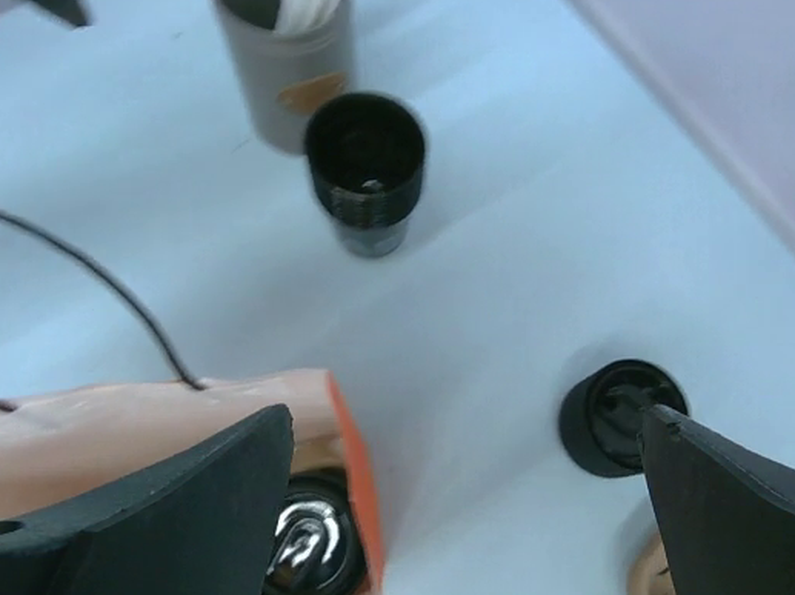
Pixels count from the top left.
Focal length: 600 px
Suppose the picture is mirrored top-to-bottom. Is the lidless black cup @ x=365, y=139 then to the left or right of the black round lid @ x=602, y=415? Format: JSON
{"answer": "left"}
Suppose the robot picks up the black round lid @ x=602, y=415, then the lidless black cup @ x=365, y=139. Which way does its hand move between the picks, right or left? Format: JSON
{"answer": "left"}
